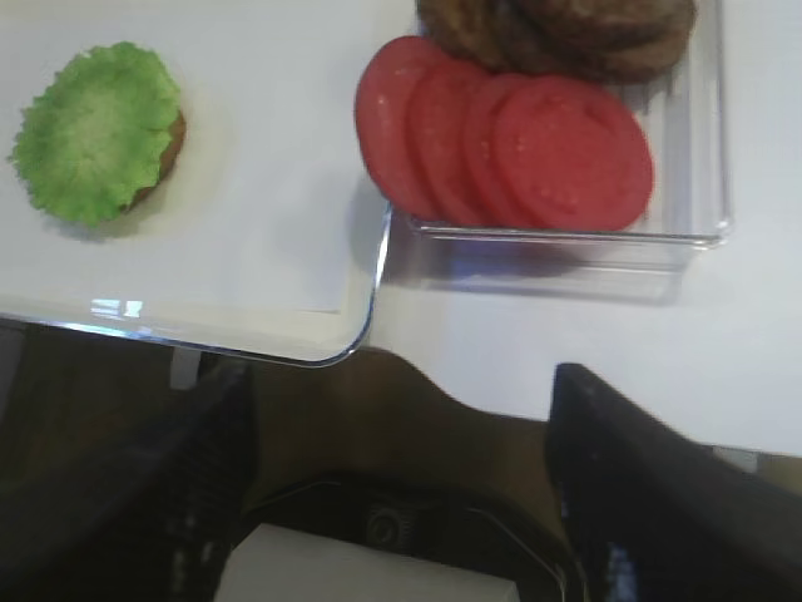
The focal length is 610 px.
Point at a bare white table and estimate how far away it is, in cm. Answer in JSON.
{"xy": [751, 314], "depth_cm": 27.4}
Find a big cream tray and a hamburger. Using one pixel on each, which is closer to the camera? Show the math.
Big cream tray: at (357, 321), depth ≈ 31.5 cm
Hamburger: at (102, 133), depth ≈ 36.6 cm
Compare the depths: 31.5 < 36.6
Closer: big cream tray
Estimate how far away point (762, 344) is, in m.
0.270
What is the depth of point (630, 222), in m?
0.280
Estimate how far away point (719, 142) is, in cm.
29.7
